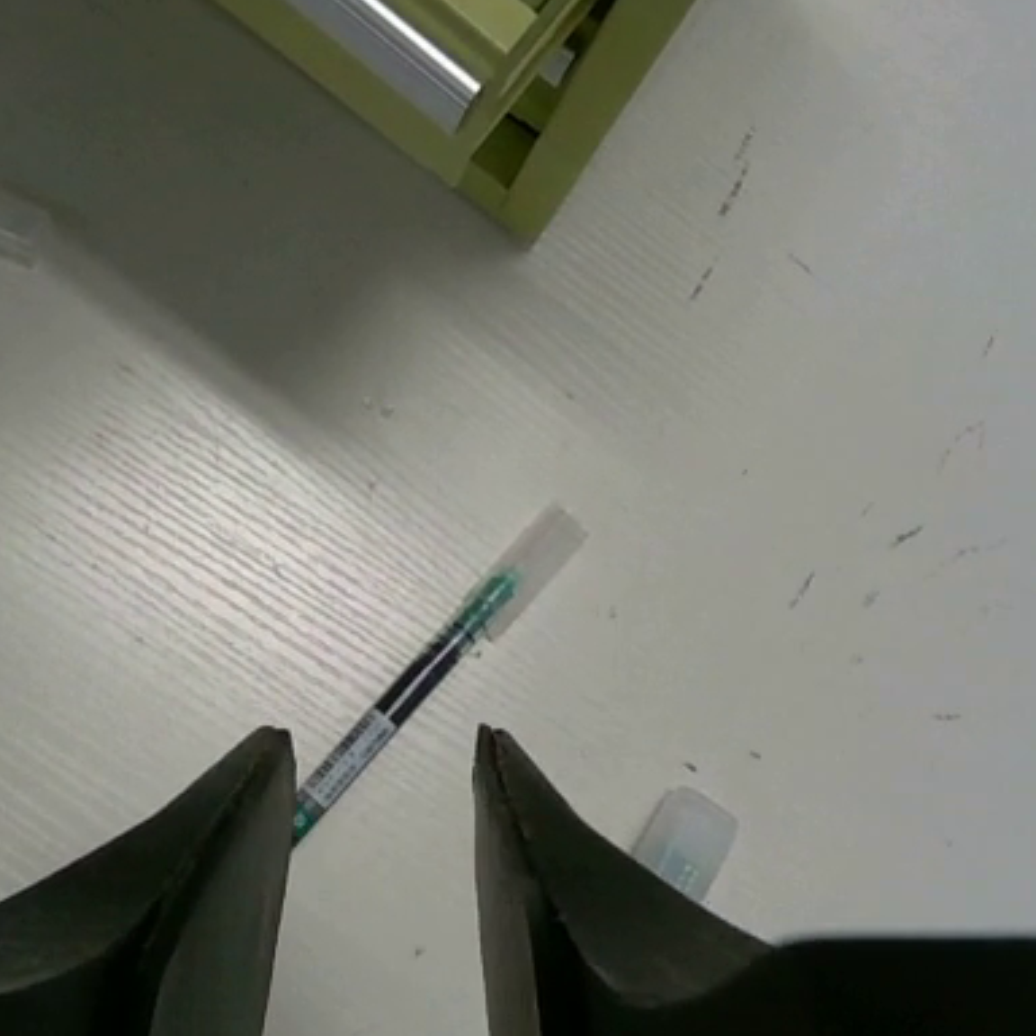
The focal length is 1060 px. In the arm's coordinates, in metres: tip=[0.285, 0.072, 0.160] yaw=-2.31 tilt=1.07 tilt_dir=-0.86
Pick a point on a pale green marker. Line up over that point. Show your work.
Pale green marker: pixel (681, 837)
Where the gripper would land: (284, 783)
Error right in the image ~ 0.118 m
Error up in the image ~ -0.015 m
Image right, in the arm's axes = (cos(yaw), sin(yaw)) = (cos(-2.31), sin(-2.31)) = (-0.674, -0.739)
Image up, in the arm's axes = (-sin(yaw), cos(yaw)) = (0.739, -0.674)
Move = error right * image right + error up * image up = 0.118 * (-0.674, -0.739) + (-0.015) * (0.739, -0.674) = (-0.091, -0.077) m
Target = tip + move = (0.285, 0.072) + (-0.091, -0.077) = (0.194, -0.005) m
Length of the move = sqrt((-0.091)**2 + (-0.077)**2) = 0.119 m
Lined up before moving (within 0.02 m)? 0.119 >= 0.02, so no
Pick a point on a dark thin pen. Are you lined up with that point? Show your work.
Dark thin pen: pixel (411, 683)
Where the gripper would land: (284, 783)
Error right in the image ~ 0.035 m
Error up in the image ~ 0.028 m
Image right, in the arm's axes = (cos(yaw), sin(yaw)) = (cos(-2.31), sin(-2.31)) = (-0.674, -0.739)
Image up, in the arm's axes = (-sin(yaw), cos(yaw)) = (0.739, -0.674)
Move = error right * image right + error up * image up = 0.035 * (-0.674, -0.739) + 0.028 * (0.739, -0.674) = (-0.003, -0.045) m
Target = tip + move = (0.285, 0.072) + (-0.003, -0.045) = (0.282, 0.027) m
Length of the move = sqrt((-0.003)**2 + (-0.045)**2) = 0.045 m
Lined up (within 0.02 m)? 0.045 >= 0.02, so no
